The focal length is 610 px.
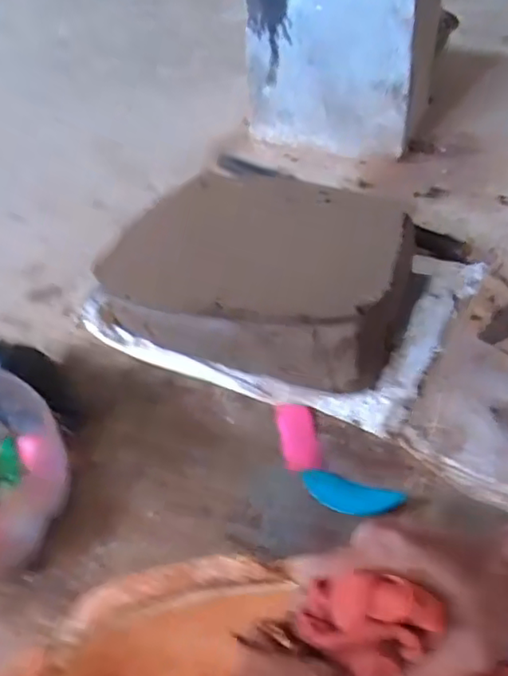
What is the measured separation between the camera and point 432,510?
692mm

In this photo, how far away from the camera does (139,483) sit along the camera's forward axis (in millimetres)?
747

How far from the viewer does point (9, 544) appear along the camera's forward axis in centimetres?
62.8

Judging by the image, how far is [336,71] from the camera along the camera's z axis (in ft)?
4.249

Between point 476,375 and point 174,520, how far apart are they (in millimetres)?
456

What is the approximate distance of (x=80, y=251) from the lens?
3.819ft

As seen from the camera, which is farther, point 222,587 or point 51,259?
point 51,259

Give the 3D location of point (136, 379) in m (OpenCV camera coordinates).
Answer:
(-0.168, 0.061, 0.879)

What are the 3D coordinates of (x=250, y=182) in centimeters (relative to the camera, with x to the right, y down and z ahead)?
(-0.7, -27.4, 108.6)

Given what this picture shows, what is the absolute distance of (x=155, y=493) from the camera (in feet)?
2.404

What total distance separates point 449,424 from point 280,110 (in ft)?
2.949

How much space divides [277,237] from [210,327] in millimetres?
255

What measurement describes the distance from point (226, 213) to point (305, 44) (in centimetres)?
50.9

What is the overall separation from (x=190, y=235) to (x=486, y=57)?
4.974 ft

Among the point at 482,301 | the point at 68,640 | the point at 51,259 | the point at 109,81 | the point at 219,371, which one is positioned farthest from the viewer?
the point at 109,81

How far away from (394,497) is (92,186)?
0.944 m

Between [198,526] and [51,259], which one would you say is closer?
[198,526]

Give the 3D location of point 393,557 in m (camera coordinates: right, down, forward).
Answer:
(0.073, 0.115, 0.314)

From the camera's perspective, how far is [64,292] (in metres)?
1.041

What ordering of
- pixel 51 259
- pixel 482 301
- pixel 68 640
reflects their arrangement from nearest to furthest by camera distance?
pixel 68 640 < pixel 482 301 < pixel 51 259

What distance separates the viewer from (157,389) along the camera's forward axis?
0.862 meters

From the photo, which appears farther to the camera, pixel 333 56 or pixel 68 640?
pixel 333 56

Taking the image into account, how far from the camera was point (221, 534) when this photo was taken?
68.7 cm
